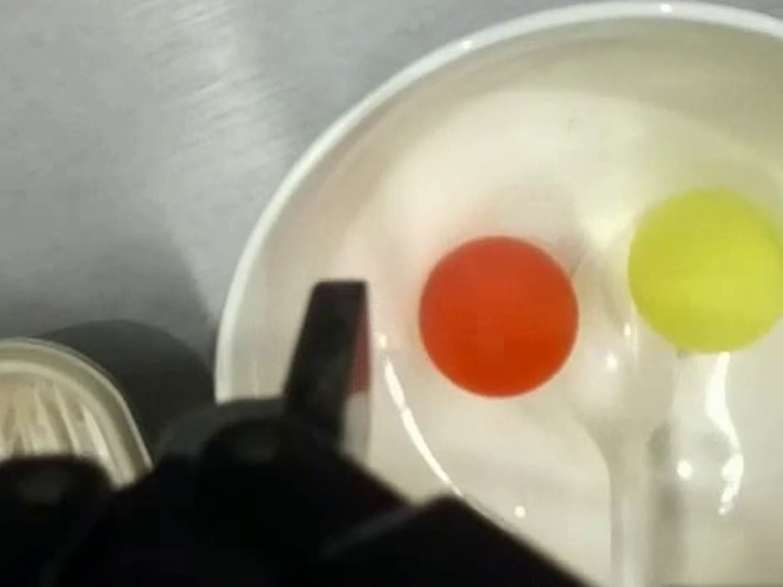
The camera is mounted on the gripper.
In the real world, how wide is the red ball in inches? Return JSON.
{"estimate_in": 1.5}
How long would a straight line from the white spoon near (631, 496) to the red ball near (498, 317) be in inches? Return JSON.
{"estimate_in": 2.4}
